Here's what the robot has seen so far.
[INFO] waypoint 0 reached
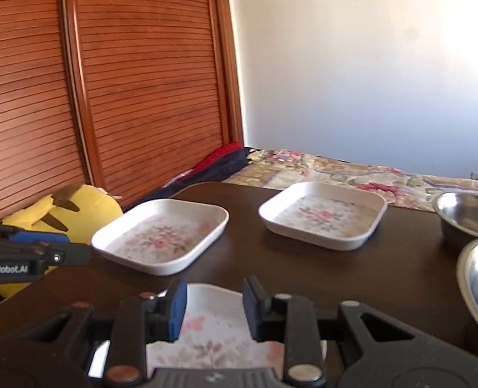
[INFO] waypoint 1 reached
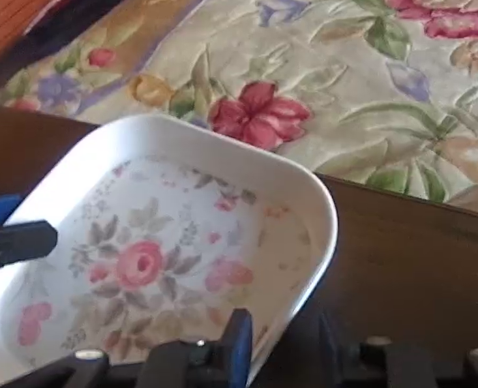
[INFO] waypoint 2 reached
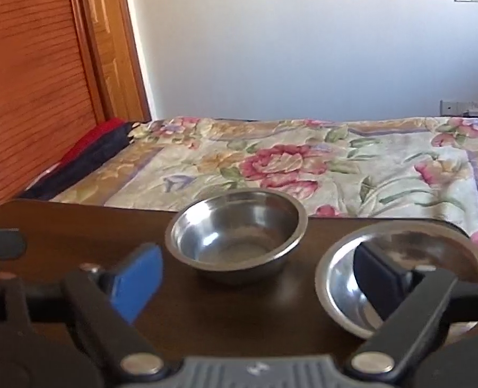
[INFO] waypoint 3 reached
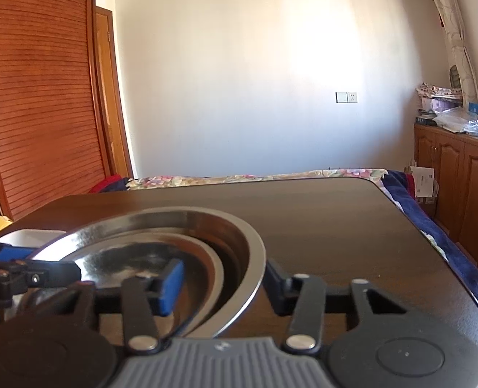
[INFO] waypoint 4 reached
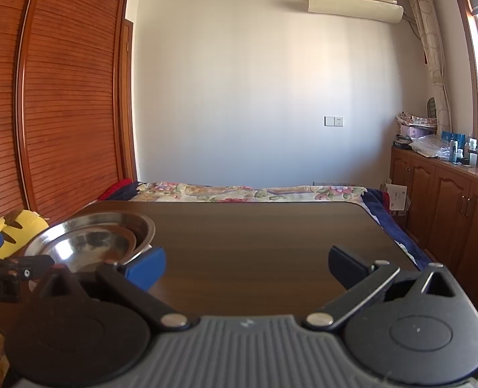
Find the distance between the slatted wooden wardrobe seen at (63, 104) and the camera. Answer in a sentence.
The photo places the slatted wooden wardrobe seen at (63, 104) at a depth of 88.5 cm.

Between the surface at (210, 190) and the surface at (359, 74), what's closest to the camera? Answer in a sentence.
Of the surface at (210, 190) and the surface at (359, 74), the camera is closer to the surface at (210, 190).

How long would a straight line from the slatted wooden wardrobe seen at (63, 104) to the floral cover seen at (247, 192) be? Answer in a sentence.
Measured point to point, the slatted wooden wardrobe seen at (63, 104) and the floral cover seen at (247, 192) are 114.0 cm apart.

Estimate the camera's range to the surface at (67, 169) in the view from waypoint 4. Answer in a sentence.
Relative to the camera, the surface at (67, 169) in the view from waypoint 4 sits at a depth of 97.4 cm.

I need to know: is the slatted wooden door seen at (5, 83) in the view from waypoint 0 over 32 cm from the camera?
Yep.

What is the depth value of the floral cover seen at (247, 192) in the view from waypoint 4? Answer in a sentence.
The range from the camera to the floral cover seen at (247, 192) in the view from waypoint 4 is 149.7 cm.

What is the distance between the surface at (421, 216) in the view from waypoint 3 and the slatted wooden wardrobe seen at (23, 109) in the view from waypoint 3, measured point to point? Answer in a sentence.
Measured in 3D, the distance from the surface at (421, 216) in the view from waypoint 3 to the slatted wooden wardrobe seen at (23, 109) in the view from waypoint 3 is 168.2 cm.

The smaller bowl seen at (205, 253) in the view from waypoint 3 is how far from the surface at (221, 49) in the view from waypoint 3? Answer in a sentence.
The real-world distance between the surface at (221, 49) in the view from waypoint 3 and the smaller bowl seen at (205, 253) in the view from waypoint 3 is approximately 218.4 cm.

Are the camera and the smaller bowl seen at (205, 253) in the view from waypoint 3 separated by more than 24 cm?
Nope.

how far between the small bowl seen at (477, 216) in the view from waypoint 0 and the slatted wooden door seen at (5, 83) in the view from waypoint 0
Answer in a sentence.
The straight-line distance between the small bowl seen at (477, 216) in the view from waypoint 0 and the slatted wooden door seen at (5, 83) in the view from waypoint 0 is 102.2 cm.

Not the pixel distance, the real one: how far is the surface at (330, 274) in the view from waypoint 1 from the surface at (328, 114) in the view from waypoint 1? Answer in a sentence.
The actual distance between the surface at (330, 274) in the view from waypoint 1 and the surface at (328, 114) in the view from waypoint 1 is close to 47.0 cm.

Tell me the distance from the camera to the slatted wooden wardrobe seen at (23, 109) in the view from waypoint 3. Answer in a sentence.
By my estimate, the slatted wooden wardrobe seen at (23, 109) in the view from waypoint 3 is 80.1 cm from the camera.

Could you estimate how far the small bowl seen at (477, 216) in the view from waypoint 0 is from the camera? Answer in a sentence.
Relative to the camera, the small bowl seen at (477, 216) in the view from waypoint 0 sits at a depth of 31.4 cm.

